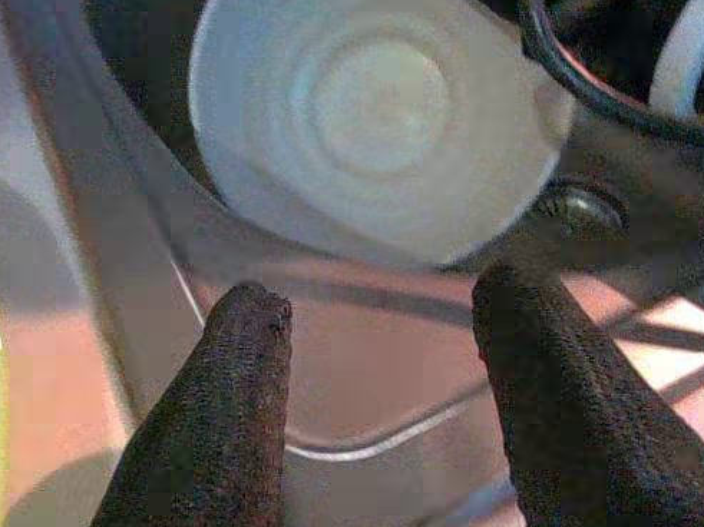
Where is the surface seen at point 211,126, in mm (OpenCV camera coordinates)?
(-65, -63, 265)

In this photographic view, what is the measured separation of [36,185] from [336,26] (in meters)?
0.151

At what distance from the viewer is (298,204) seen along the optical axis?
0.279m

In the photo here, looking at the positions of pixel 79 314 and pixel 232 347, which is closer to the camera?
pixel 232 347

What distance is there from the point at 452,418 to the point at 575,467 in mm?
66

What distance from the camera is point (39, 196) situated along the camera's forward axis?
0.189m

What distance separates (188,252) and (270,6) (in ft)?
0.487

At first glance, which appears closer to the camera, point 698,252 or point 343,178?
point 698,252

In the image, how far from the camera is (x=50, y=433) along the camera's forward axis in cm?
13.0

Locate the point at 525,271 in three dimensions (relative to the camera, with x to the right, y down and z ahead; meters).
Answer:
(0.028, 0.001, 0.096)

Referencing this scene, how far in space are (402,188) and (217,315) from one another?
0.645 feet

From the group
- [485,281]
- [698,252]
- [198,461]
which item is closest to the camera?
[198,461]

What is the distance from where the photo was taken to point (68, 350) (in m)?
0.146

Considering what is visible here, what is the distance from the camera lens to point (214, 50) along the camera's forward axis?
0.259m

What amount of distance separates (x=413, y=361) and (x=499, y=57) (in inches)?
6.45

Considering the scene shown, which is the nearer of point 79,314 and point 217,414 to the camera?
point 217,414

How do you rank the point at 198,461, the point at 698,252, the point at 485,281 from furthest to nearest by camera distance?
the point at 698,252, the point at 485,281, the point at 198,461

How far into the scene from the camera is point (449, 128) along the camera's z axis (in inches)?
10.67

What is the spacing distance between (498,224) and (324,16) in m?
0.124

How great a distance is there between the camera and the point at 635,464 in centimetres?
6.1

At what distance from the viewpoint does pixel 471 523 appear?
120mm

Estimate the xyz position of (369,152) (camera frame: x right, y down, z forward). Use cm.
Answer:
(0.8, -5.3, 28.1)

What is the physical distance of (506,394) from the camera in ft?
0.299
